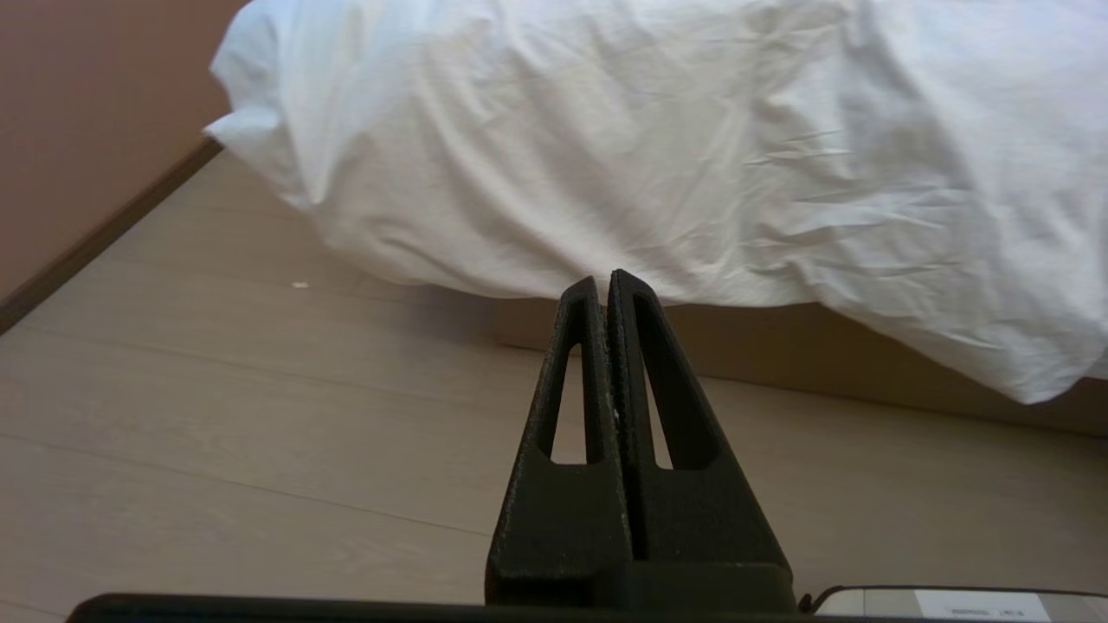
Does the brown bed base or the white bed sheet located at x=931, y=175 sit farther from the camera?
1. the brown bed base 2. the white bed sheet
1
